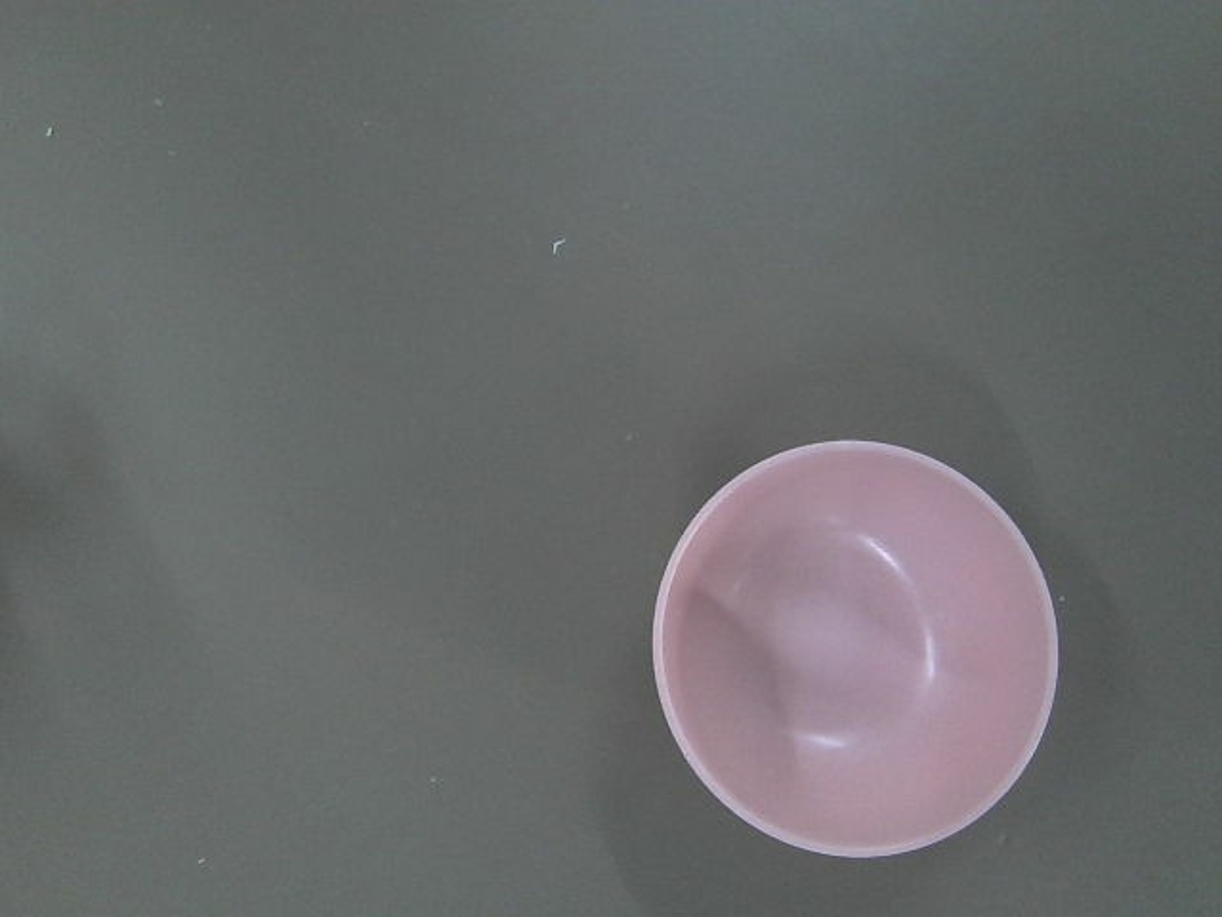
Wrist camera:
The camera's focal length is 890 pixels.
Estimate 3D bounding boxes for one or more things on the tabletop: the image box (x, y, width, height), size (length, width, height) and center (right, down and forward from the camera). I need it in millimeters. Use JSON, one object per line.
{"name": "pink bowl", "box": [653, 441, 405, 415], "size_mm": [136, 133, 44], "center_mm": [84, 66, 325]}

